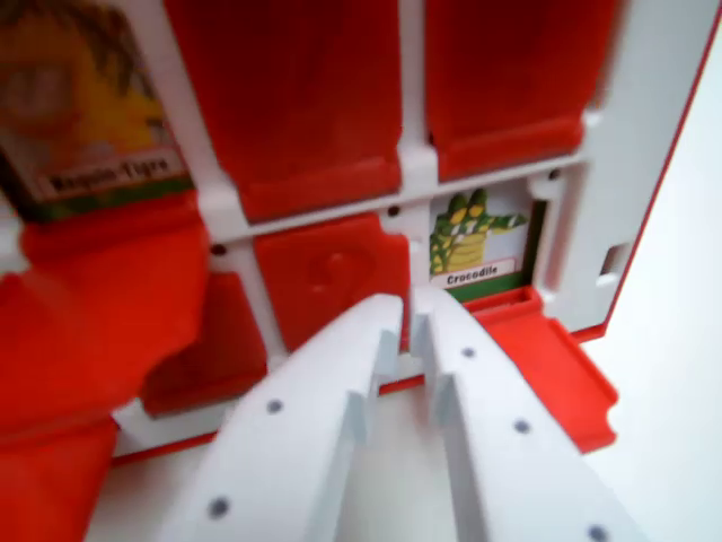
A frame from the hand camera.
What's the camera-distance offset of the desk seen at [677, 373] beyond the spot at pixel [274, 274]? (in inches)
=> 1.6
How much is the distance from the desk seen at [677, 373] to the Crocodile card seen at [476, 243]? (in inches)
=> 3.0
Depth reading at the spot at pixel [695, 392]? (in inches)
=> 4.3
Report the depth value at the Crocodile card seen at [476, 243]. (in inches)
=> 3.4
